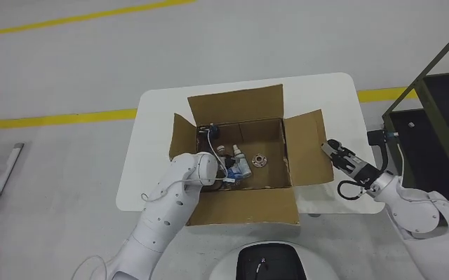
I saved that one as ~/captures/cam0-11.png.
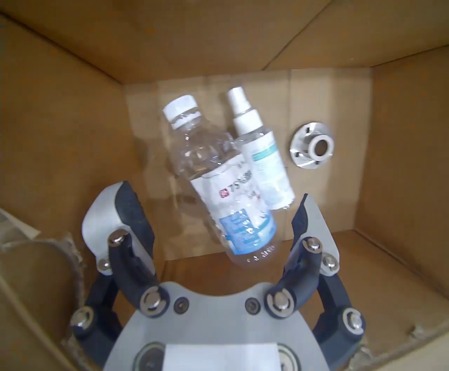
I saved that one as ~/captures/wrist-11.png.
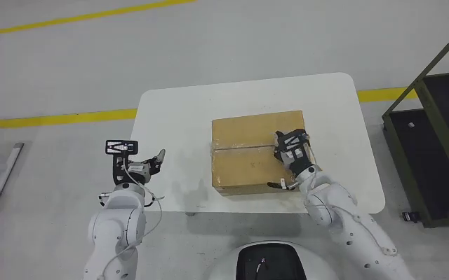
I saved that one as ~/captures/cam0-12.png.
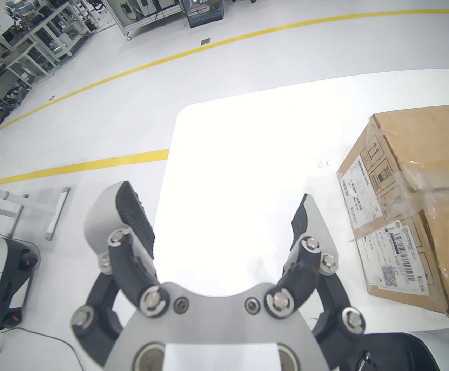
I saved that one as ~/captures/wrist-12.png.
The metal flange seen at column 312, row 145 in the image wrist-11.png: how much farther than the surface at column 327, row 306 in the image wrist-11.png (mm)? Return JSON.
{"estimate_mm": 118}

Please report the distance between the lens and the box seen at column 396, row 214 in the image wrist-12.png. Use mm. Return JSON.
{"estimate_mm": 190}

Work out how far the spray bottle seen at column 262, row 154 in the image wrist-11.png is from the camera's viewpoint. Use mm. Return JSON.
{"estimate_mm": 173}

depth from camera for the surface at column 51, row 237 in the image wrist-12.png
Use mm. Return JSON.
{"estimate_mm": 1306}

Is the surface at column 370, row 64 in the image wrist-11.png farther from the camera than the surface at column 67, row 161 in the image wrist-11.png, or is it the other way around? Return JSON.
{"estimate": "surface at column 370, row 64 in the image wrist-11.png"}

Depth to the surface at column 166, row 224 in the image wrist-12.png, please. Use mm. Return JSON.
{"estimate_mm": 414}

